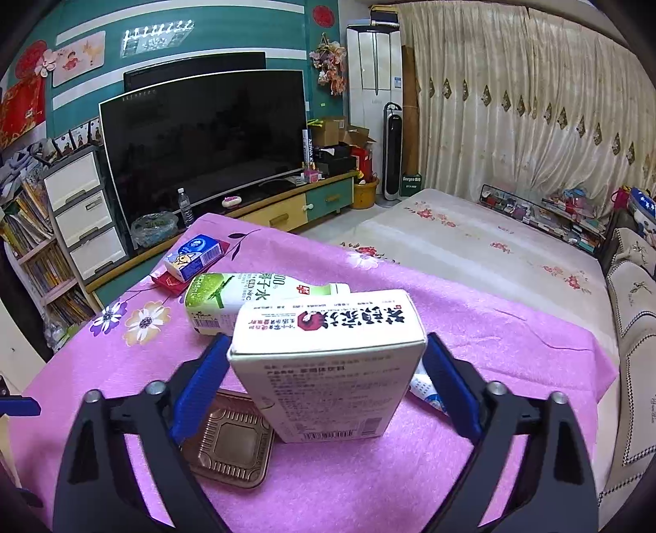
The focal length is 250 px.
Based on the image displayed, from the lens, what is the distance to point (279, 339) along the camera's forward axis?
3.36 inches

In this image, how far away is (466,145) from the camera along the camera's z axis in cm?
196.8

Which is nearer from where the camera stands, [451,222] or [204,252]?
[204,252]

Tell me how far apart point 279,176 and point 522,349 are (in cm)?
186.0

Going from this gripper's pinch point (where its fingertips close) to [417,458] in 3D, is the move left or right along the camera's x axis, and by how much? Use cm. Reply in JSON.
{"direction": "right", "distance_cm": 6.2}

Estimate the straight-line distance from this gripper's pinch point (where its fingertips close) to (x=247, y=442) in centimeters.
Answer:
10.8

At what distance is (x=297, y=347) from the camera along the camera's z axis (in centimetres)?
8.3

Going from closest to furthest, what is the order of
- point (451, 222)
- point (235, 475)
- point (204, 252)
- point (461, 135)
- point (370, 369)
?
point (370, 369) → point (235, 475) → point (204, 252) → point (451, 222) → point (461, 135)

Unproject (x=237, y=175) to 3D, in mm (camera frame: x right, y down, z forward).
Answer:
(-603, -629, 1561)

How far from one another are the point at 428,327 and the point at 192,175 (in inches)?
61.99

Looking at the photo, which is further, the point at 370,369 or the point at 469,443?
the point at 469,443

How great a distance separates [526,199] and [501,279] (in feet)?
4.473

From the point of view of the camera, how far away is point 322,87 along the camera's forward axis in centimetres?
185.0

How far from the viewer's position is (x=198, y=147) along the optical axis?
127.5 cm

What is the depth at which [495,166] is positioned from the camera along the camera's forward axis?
1.885m

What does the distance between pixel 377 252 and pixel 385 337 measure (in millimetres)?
1234

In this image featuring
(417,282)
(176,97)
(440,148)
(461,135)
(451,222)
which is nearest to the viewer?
(417,282)

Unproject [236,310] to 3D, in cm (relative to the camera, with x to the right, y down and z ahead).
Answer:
(-7.3, 3.4, 19.6)

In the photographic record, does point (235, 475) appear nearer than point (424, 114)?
Yes

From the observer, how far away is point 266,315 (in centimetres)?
9.4

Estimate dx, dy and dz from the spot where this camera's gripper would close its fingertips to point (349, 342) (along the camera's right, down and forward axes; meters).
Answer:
(0.007, -0.011, -0.046)

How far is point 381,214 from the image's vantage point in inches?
66.39

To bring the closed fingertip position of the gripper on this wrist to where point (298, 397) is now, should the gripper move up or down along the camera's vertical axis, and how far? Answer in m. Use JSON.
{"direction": "down", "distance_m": 0.019}

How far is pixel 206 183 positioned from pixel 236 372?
1631 millimetres

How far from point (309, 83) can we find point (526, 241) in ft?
6.975

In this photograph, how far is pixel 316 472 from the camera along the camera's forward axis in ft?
0.418

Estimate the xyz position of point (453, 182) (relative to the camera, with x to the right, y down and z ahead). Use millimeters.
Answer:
(1300, -874, 2238)
